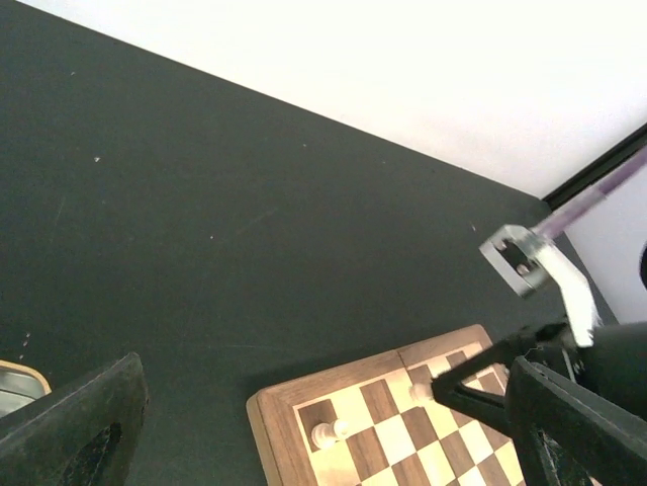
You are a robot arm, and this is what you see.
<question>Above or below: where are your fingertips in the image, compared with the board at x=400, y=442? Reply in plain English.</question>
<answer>The fingertips appear above the board at x=400, y=442 in the image.</answer>
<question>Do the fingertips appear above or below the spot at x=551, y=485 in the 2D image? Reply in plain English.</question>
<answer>In the 2D image, the fingertips are above the spot at x=551, y=485.</answer>
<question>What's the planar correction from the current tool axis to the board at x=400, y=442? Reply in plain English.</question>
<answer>You'd move 58 mm right and 206 mm down.</answer>
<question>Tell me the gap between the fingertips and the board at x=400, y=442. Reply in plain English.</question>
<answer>The board sits 258 mm from the gripper's fingertips.</answer>
